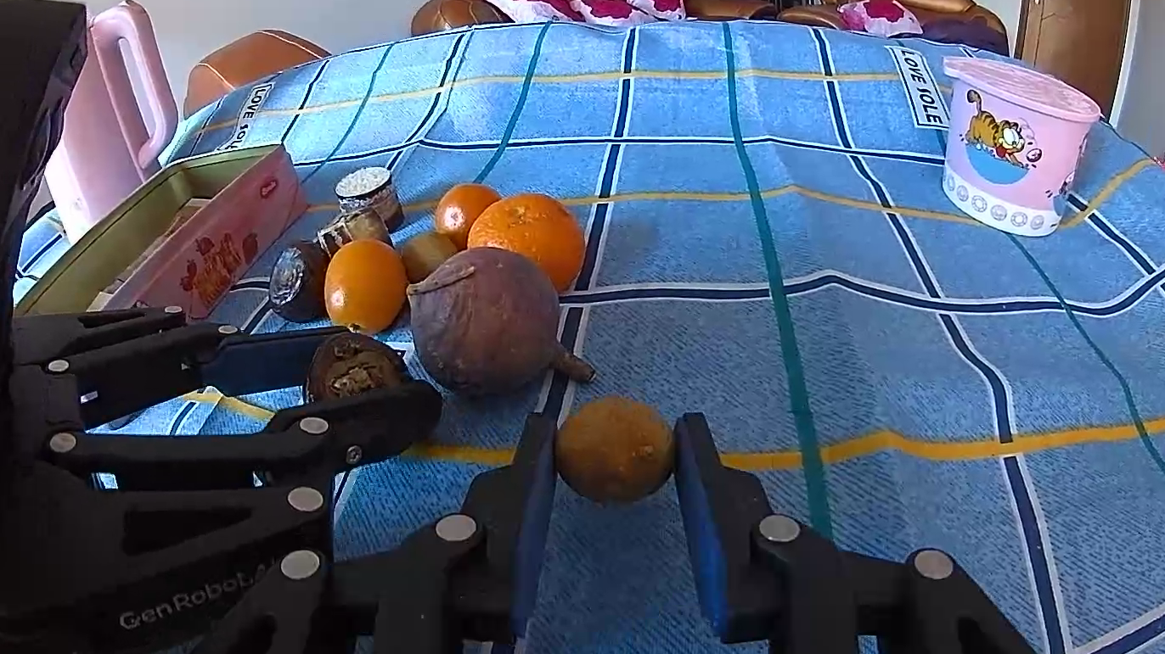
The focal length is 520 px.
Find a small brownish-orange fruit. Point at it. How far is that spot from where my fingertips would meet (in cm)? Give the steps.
Where the fingertips would meet: pixel (615, 436), depth ≈ 12.9 cm
Small brownish-orange fruit: pixel (615, 449), depth ≈ 10.7 cm
Ahead = object depth - fingertip depth = 10.7 - 12.9 = -2.2 cm
Right of the fingertips ≈ 0.0 cm
Down from the fingertips ≈ -0.3 cm
Distance = sqrt(ahead^2 + right^2 + down^2) = sqrt((-2.2)^2 + 0.0^2 + (-0.3)^2) = 2.2 cm
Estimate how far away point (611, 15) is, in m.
2.336
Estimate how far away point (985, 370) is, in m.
0.154
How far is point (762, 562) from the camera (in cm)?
6.9
